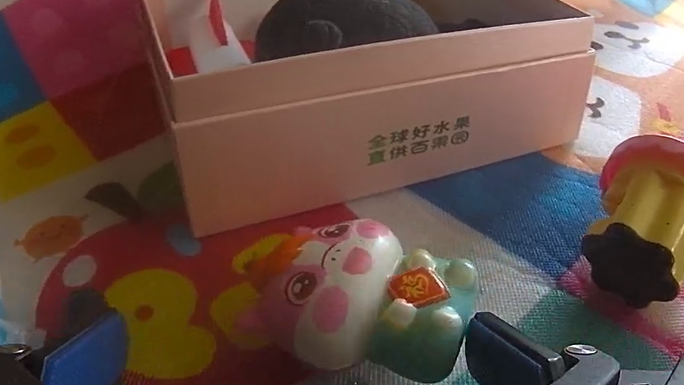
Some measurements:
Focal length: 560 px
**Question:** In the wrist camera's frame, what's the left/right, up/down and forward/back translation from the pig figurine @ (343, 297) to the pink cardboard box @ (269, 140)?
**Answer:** 21 millimeters to the left, 45 millimeters up, 59 millimeters forward

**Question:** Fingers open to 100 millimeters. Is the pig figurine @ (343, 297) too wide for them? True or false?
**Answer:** False

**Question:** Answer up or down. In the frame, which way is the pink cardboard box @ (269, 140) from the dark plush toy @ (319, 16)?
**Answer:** Down

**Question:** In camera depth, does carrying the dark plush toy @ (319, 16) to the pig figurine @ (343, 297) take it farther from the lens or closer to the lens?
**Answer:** Closer

